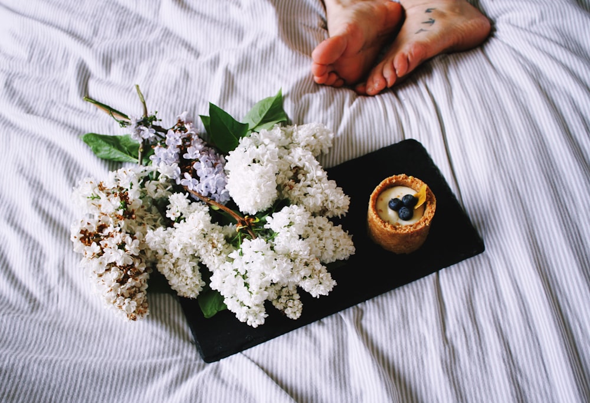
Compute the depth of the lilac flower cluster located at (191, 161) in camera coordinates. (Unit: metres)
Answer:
0.594 meters
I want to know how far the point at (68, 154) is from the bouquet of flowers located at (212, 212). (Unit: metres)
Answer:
0.195 meters
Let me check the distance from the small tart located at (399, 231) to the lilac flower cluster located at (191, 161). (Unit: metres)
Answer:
0.222 meters
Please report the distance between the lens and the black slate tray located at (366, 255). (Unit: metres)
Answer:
0.607 meters
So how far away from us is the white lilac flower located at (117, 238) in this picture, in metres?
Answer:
0.529 meters
